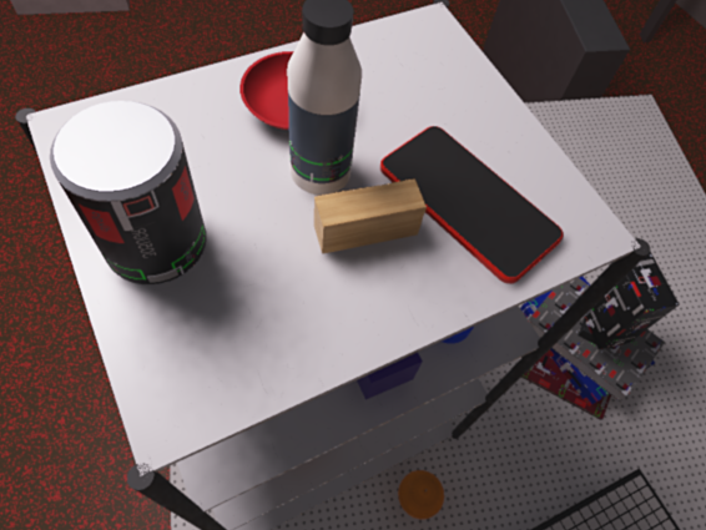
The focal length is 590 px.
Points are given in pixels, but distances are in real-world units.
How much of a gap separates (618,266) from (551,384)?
2.109ft

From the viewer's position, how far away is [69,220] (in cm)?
43.7

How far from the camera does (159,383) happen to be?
383 mm

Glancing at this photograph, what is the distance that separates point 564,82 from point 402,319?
1823mm

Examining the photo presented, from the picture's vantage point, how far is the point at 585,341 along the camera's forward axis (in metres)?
1.054

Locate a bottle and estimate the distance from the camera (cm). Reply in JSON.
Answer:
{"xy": [323, 96], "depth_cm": 37.4}

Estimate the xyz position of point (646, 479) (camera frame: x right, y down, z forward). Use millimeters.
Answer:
(501, 366, 999)

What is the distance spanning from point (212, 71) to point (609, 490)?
0.910 meters

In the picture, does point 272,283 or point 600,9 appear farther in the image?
point 600,9

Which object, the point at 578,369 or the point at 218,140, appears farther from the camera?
the point at 578,369

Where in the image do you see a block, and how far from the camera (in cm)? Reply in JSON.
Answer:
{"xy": [368, 216], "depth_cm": 41.4}

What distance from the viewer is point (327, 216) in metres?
0.411

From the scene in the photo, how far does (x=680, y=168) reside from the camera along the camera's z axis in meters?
1.367

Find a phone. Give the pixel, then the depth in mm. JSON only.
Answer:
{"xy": [474, 203], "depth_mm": 464}

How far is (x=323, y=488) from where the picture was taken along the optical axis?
95.8 cm

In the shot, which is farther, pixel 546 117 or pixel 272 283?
pixel 546 117

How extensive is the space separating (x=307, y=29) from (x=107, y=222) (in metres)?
0.163

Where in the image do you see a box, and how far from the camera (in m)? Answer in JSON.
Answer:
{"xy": [631, 306], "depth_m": 0.908}

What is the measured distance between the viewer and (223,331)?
1.326 feet

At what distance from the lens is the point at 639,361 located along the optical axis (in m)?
1.043

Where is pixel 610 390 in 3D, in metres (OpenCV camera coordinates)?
(0.454, 0.222, 1.032)
